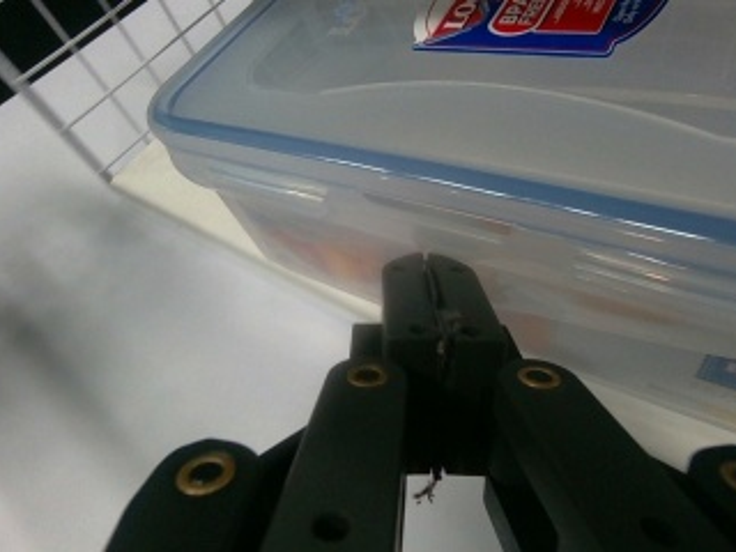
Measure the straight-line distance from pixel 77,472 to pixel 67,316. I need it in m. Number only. 0.078
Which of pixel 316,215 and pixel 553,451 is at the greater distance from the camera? pixel 316,215
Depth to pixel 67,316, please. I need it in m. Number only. 0.221
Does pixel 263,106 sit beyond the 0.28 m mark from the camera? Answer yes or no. no
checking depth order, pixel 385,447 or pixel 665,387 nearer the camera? pixel 385,447
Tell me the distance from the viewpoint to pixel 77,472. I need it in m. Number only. 0.171
